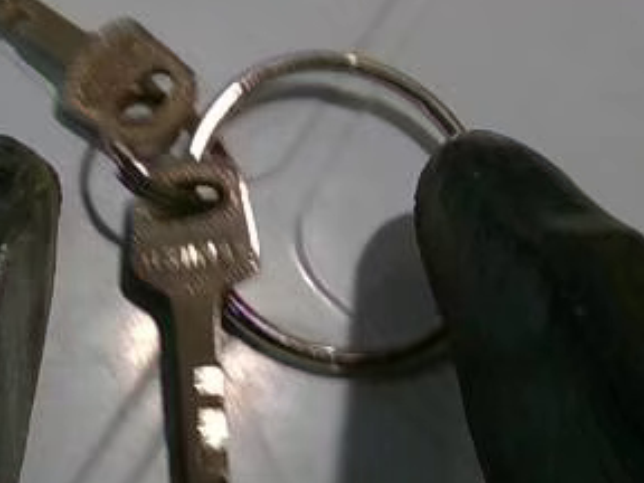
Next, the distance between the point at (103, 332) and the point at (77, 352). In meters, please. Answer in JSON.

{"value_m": 0.004}

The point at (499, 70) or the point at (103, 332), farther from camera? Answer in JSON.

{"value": "point at (499, 70)"}

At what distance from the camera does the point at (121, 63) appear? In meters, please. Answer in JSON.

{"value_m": 0.117}

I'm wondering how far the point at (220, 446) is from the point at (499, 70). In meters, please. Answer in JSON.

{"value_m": 0.071}

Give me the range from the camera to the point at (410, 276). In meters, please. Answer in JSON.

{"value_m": 0.120}

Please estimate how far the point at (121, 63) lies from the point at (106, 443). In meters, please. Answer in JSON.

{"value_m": 0.049}

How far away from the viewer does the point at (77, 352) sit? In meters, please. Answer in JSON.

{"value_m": 0.102}

